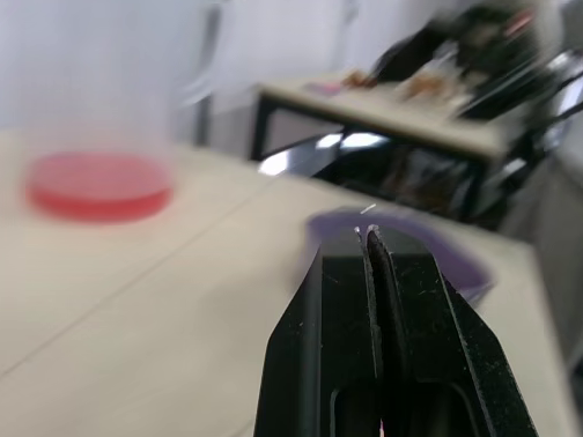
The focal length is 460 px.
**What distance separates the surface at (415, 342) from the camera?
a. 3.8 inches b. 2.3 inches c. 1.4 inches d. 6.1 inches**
b. 2.3 inches

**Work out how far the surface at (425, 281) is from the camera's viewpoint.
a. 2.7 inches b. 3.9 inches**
a. 2.7 inches

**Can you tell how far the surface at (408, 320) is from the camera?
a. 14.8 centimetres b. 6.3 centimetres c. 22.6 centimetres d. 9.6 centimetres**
b. 6.3 centimetres

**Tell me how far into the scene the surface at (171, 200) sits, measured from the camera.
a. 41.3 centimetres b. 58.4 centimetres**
b. 58.4 centimetres

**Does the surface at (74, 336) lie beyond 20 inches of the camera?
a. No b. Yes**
a. No

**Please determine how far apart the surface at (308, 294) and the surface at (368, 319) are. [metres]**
0.011 metres.

